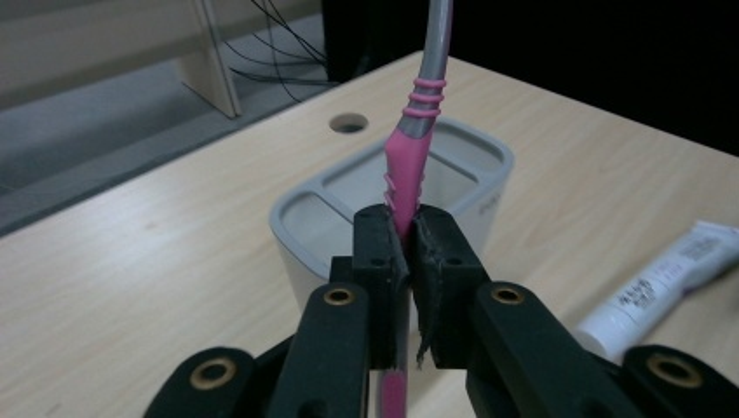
- Report the depth value at point column 583, row 141. Answer in inches. Tell me briefly.
- Somewhere near 17.5 in.
- Report the depth value at the holder at pixel column 462, row 169. Answer in inches. Tell me briefly.
- Somewhere near 9.1 in.
- Report the depth value at point column 443, row 371. Answer in inches. Tell me briefly.
- Somewhere near 10.0 in.
- Report the depth value at point column 448, row 131. Answer in inches. Tell me briefly.
- Somewhere near 10.5 in.
- Report the depth value at point column 617, row 206. Answer in inches. Tell me briefly.
- Somewhere near 14.4 in.
- Report the depth value at point column 39, row 309. Answer in inches. Tell me briefly.
- Somewhere near 11.6 in.
